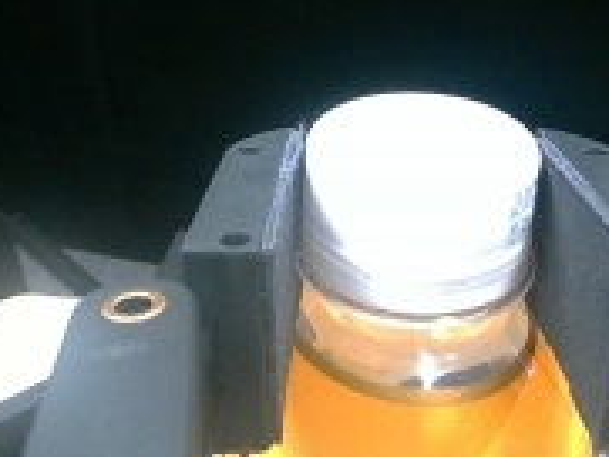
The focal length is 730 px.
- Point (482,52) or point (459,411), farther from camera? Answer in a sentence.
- Of point (482,52) and point (459,411), the one sitting further away is point (482,52).
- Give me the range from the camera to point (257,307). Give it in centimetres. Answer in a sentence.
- The distance from the camera to point (257,307) is 7.9 centimeters.
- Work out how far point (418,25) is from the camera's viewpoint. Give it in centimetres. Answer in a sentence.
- The estimated depth of point (418,25) from the camera is 109.6 centimeters.
